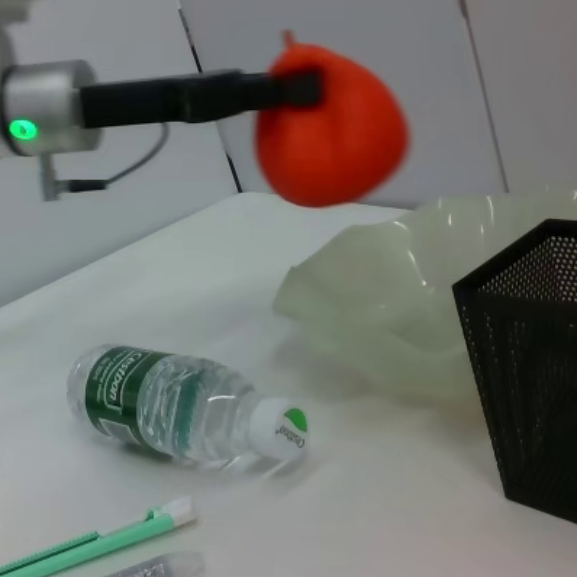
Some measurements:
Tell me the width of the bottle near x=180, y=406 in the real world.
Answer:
Probably around 5.9 cm.
